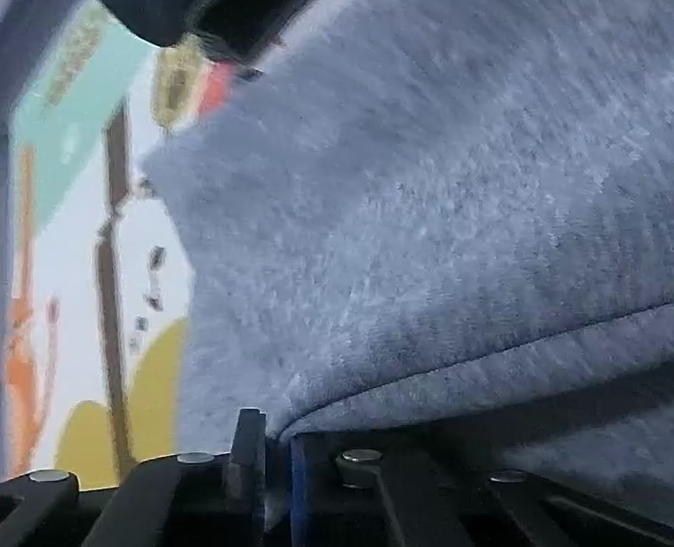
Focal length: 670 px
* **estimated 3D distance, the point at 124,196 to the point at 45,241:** 16 cm
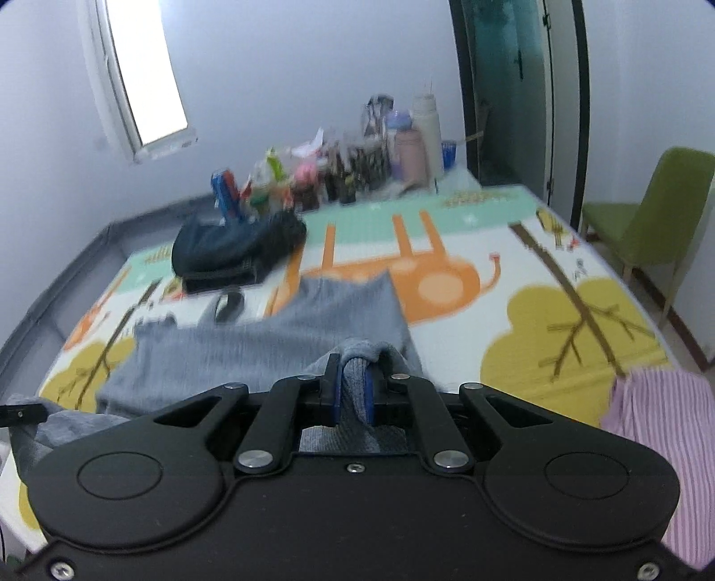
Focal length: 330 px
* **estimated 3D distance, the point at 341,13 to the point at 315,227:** 107 cm
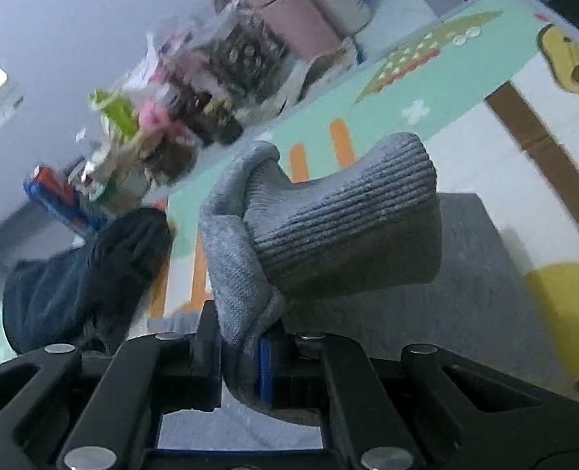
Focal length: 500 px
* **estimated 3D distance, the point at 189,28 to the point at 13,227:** 153 cm
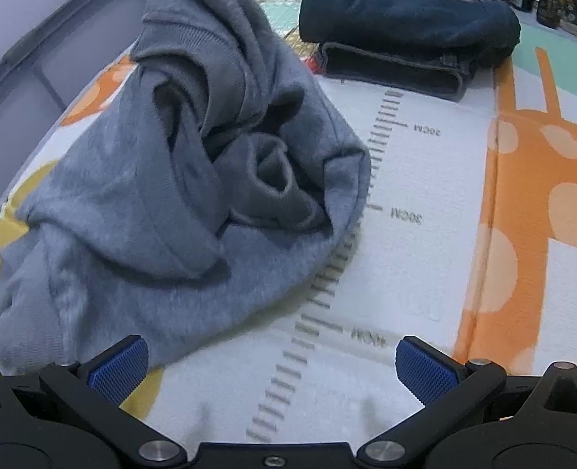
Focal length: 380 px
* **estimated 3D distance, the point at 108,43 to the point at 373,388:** 179 cm
